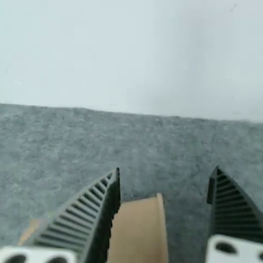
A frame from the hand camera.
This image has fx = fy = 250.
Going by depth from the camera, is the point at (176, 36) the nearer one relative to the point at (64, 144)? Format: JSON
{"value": true}
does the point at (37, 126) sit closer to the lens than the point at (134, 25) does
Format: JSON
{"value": false}
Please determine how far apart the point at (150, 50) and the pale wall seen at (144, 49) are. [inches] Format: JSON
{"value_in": 0.2}
